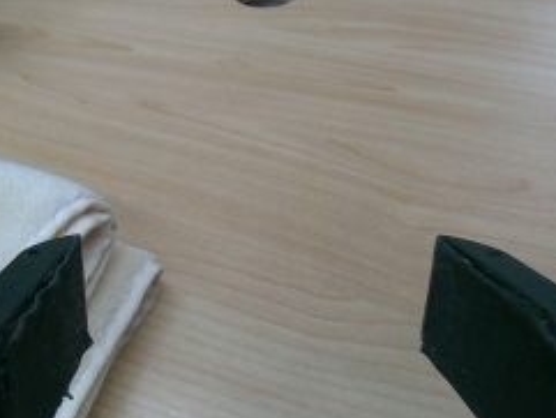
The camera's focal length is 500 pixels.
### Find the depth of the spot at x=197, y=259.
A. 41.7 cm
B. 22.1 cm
B.

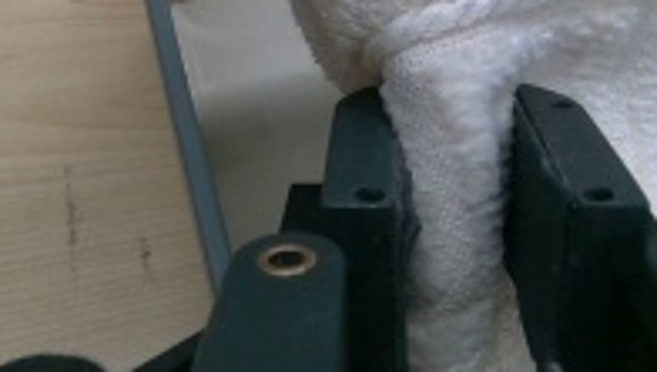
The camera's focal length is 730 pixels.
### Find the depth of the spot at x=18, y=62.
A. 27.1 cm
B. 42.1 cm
A.

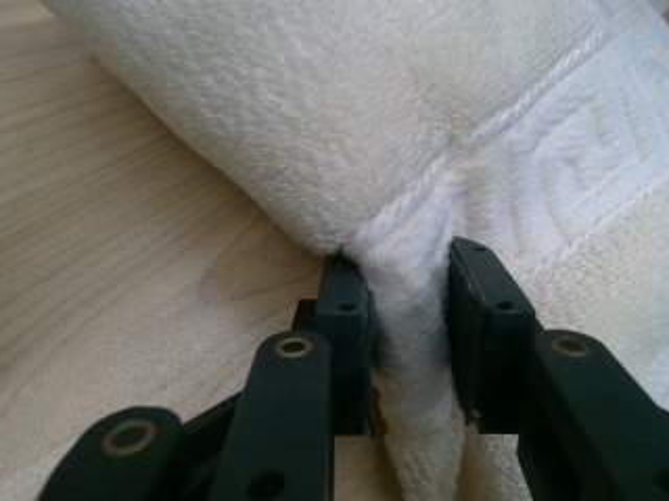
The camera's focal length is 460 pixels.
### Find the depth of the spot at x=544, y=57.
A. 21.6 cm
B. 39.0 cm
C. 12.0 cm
C.

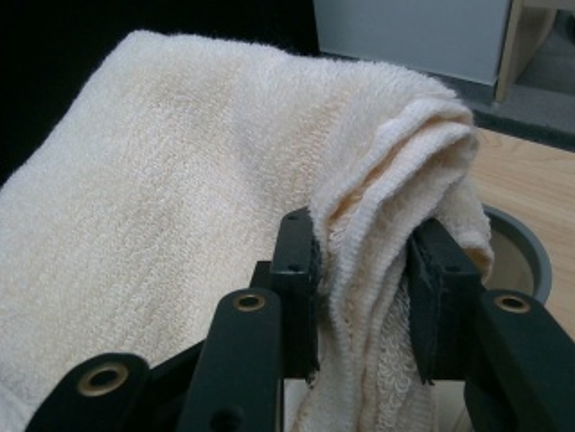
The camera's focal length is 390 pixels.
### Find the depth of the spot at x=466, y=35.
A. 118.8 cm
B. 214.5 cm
A.

